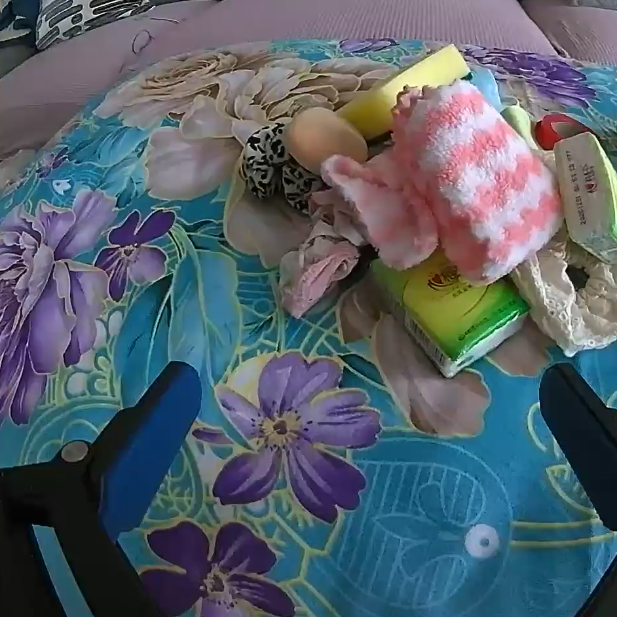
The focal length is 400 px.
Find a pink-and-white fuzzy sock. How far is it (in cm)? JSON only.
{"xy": [468, 187], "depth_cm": 14.6}
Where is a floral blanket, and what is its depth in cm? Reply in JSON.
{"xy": [303, 487], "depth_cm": 13.8}
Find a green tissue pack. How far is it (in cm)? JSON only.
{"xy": [454, 317], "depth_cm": 16.4}
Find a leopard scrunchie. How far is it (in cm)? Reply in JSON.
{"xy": [272, 169], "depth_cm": 23.7}
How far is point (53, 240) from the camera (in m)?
0.240
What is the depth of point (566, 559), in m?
0.107
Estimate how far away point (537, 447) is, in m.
0.142
